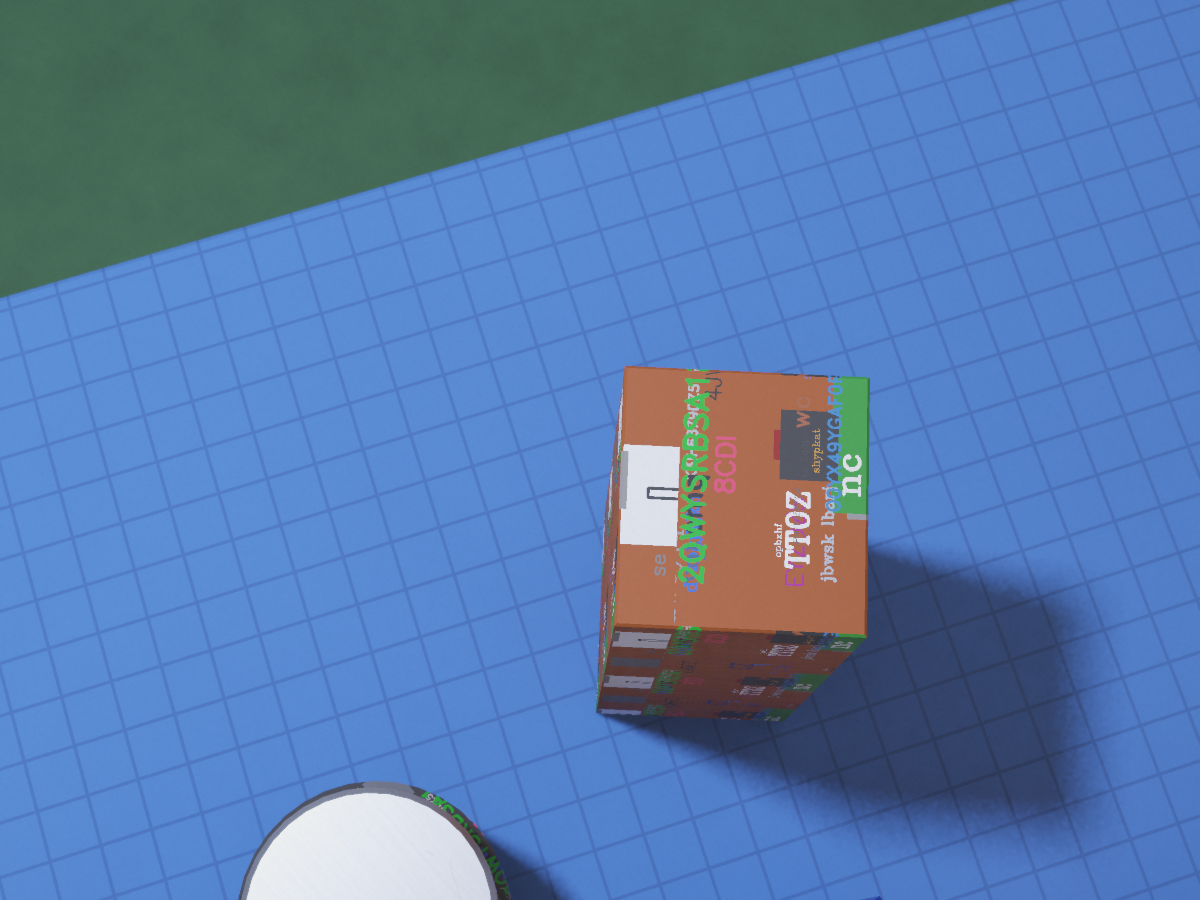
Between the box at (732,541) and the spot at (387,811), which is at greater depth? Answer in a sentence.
The spot at (387,811) is farther.

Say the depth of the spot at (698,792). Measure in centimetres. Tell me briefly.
Close to 76.6 cm.

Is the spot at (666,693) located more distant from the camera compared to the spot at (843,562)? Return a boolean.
True

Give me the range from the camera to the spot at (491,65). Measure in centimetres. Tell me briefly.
Approximately 173.2 cm.

